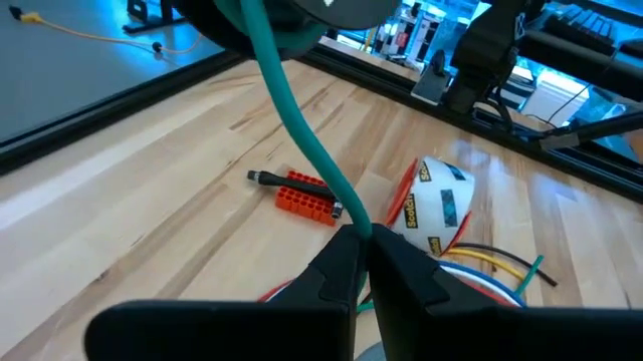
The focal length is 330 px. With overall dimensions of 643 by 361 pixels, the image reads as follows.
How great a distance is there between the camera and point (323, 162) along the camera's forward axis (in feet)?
0.290

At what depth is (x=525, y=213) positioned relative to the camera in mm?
422

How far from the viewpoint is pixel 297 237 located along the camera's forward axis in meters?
0.309

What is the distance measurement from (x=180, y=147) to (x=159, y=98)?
0.100 m

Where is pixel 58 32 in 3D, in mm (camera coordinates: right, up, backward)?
(-1742, 993, -2109)

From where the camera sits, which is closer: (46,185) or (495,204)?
(46,185)

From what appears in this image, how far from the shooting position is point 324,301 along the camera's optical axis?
0.058m

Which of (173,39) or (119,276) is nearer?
(119,276)

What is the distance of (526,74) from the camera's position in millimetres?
2748

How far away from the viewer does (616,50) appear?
0.714 metres

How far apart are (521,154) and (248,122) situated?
447 millimetres

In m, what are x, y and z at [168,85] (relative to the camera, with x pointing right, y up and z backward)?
(-0.204, 0.128, -0.422)

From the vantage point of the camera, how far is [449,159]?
47.6 cm

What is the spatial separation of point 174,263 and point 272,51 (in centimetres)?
23.3

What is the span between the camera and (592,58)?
70.9cm

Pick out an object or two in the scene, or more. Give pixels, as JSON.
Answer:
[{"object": "thin green cord", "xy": [301, 130]}]

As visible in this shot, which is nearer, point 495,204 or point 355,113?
point 495,204

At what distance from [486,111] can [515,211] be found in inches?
9.67
